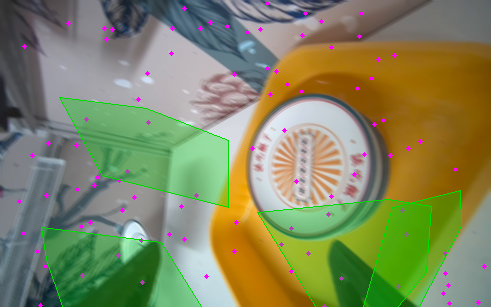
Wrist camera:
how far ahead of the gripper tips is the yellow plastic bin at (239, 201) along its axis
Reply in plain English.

I'd say 202 millimeters.

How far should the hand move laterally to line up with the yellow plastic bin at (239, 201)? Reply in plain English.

It's 7 millimeters to the left.

